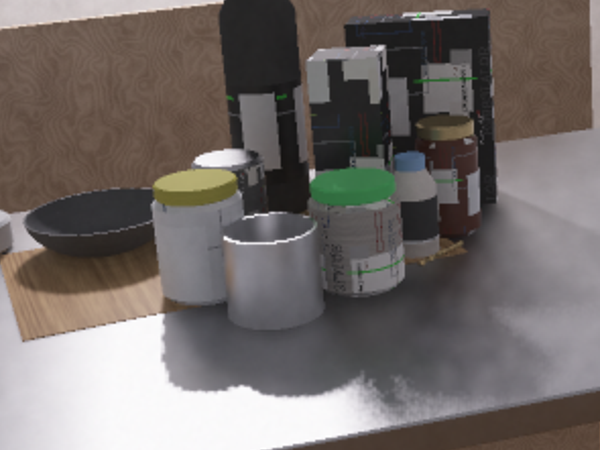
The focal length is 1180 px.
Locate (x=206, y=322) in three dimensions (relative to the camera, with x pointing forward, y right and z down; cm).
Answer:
(107.9, -8.5, 8.9)

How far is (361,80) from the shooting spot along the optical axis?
3.805 ft

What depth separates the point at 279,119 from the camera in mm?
1322

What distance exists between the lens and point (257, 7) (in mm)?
1285

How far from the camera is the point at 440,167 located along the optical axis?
1210 mm

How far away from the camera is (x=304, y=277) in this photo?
3.421ft

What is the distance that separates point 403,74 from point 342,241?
29.9 cm

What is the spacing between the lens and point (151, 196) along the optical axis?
1359 millimetres

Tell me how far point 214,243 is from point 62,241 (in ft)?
0.70

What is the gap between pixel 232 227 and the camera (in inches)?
42.81

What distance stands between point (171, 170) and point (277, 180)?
489 millimetres

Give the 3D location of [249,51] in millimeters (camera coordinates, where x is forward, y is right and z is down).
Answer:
(1296, -56, -192)

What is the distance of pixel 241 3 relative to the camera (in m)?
1.29

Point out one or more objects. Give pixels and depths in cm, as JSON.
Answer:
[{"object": "bottle", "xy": [417, 206], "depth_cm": 117.3}, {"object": "jar", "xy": [452, 172], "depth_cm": 121.0}]
